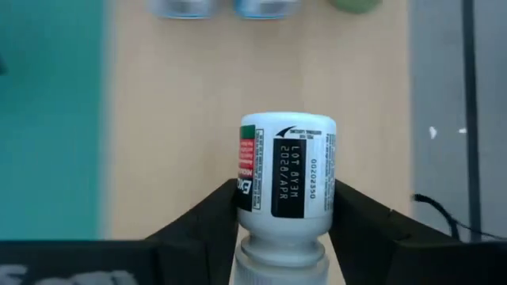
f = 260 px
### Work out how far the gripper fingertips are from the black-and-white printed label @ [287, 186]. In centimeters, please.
It's 2.9 cm.

